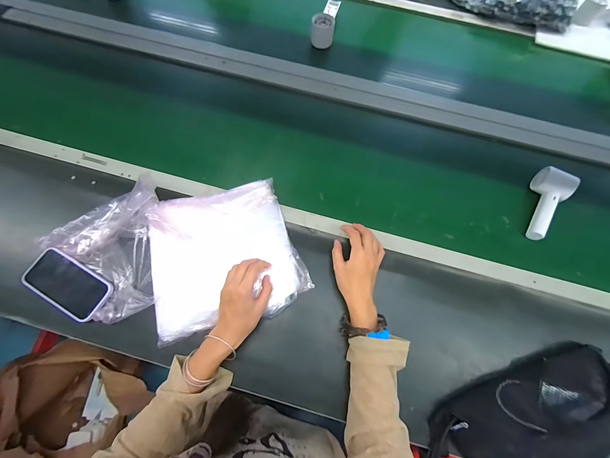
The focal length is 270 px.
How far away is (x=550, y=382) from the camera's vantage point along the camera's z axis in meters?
0.461

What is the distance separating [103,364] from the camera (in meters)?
0.826

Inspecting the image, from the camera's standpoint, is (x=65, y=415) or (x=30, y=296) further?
(x=65, y=415)

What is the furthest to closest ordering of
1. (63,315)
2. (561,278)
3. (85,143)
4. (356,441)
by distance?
(85,143), (561,278), (63,315), (356,441)

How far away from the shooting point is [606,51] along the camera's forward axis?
2.418ft

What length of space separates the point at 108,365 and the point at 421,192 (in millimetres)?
1013

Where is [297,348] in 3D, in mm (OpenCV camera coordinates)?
(-14, 217, 496)

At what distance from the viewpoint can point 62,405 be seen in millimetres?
944

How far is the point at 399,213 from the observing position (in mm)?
562

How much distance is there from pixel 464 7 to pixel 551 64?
30.1cm

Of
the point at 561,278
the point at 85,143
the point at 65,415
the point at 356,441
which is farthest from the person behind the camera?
the point at 85,143

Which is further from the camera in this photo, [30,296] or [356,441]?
[30,296]

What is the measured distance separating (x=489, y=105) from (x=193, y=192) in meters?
1.005

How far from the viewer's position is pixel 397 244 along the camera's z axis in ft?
1.797

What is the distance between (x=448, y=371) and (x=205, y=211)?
51.3 cm

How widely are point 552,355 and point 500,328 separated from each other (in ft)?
0.317

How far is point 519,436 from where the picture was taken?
0.391 metres

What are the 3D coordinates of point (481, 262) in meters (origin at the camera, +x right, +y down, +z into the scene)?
(0.365, 0.070, 0.567)

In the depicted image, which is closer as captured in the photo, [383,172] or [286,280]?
[286,280]

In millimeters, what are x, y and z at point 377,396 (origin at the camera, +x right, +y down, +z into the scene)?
(107, 248, 405)

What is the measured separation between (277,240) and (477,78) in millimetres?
887

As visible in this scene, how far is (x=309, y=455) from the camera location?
37.5cm

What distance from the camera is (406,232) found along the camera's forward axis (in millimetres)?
553
